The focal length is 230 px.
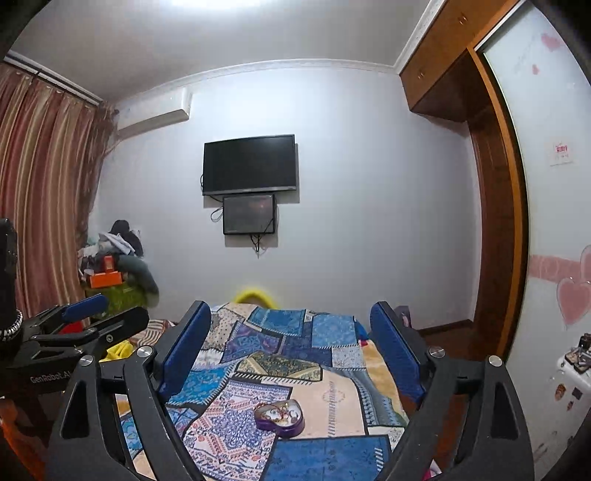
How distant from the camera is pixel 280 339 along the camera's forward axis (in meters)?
0.936

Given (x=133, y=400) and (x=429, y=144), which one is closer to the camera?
(x=133, y=400)

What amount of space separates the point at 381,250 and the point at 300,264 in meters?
0.657

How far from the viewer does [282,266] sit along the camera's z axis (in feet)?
5.734

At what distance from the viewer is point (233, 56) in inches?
59.79

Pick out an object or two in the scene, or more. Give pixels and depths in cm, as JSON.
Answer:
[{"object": "black wall-mounted television", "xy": [250, 164], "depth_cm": 163.8}]

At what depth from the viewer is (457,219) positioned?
1.646 m

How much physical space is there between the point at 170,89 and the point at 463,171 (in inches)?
118.26

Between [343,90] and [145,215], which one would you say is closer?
[343,90]

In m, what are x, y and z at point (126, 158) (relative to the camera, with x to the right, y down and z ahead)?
(-1.638, -0.879, 1.773)

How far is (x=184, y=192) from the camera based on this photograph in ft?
5.757

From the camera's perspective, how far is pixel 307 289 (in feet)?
5.740

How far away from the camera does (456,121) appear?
1570 mm

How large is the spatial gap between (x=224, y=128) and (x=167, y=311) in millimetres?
1698

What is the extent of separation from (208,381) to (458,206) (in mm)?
2217

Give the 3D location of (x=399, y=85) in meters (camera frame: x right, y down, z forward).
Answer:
(1.071, -1.519, 1.596)

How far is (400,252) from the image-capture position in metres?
1.694

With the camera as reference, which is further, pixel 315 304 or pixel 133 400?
pixel 315 304
